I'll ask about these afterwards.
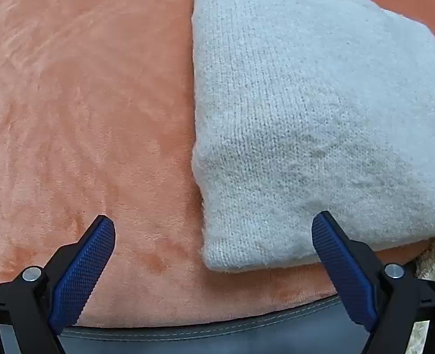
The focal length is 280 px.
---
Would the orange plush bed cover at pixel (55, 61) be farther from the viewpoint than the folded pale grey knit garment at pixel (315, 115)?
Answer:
Yes.
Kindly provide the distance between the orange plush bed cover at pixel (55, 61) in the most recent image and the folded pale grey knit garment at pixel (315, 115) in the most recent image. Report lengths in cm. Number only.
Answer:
24.2
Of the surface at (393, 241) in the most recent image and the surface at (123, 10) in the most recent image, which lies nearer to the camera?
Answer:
surface at (393, 241) in the most recent image
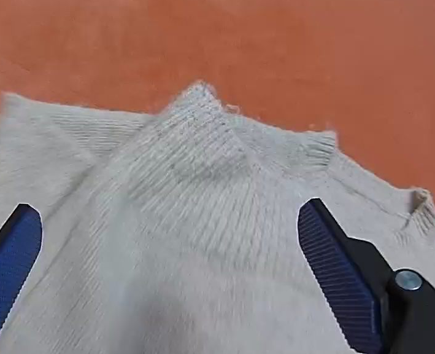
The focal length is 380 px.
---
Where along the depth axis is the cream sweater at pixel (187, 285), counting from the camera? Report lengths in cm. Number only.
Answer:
19.1
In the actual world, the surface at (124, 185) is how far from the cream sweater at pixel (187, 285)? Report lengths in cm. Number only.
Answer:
6.1
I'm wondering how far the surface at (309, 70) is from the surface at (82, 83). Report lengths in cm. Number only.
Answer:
21.4
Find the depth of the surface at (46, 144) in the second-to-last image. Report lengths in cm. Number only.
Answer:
19.1
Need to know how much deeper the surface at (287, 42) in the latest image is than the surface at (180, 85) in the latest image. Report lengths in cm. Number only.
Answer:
8.8
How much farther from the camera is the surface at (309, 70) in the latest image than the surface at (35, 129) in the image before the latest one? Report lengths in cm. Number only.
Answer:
14.0
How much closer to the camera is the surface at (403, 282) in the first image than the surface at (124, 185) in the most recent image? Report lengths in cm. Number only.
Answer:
11.8
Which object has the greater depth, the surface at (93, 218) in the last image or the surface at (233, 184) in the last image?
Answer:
surface at (233, 184) in the last image
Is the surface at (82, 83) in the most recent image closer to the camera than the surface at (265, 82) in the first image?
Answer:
No.
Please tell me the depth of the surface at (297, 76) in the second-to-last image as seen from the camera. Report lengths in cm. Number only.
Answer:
15.9
